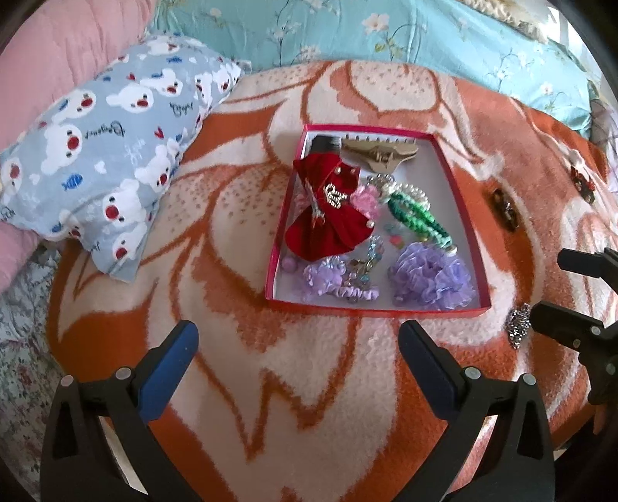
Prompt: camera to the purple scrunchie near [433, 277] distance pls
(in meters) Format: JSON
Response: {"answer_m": 0.180}

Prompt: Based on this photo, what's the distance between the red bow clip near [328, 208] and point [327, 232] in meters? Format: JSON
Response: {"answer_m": 0.026}

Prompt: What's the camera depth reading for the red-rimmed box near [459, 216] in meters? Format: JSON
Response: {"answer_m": 0.231}

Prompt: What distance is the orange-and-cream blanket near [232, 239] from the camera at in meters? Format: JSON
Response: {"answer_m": 0.268}

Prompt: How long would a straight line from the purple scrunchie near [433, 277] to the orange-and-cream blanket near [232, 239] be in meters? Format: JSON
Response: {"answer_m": 0.214}

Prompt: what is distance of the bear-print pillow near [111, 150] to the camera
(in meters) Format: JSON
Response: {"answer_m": 0.217}

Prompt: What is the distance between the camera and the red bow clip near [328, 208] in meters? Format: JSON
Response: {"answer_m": 0.220}

